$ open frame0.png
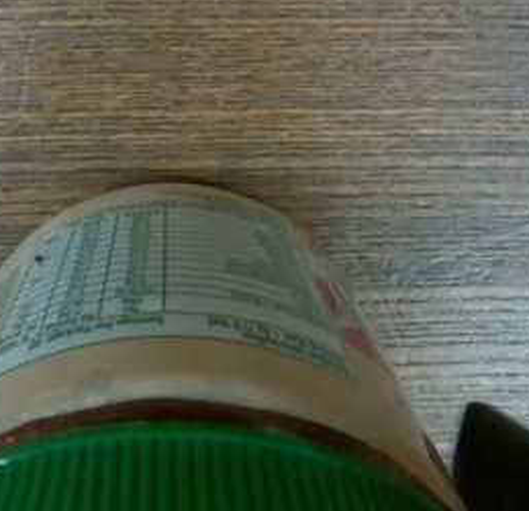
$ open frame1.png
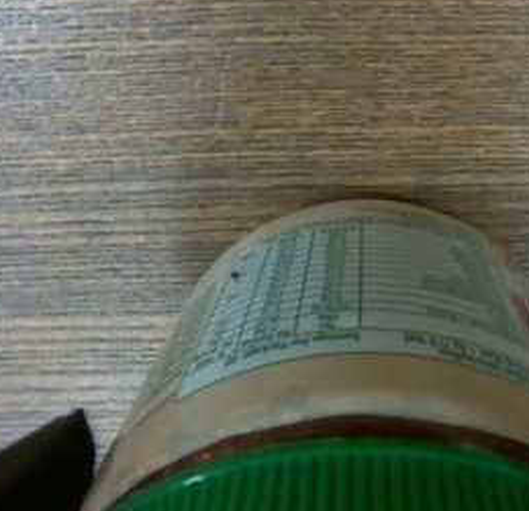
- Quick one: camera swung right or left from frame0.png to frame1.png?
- left
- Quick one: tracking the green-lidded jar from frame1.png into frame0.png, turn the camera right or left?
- left
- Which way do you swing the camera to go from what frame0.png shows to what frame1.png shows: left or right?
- left
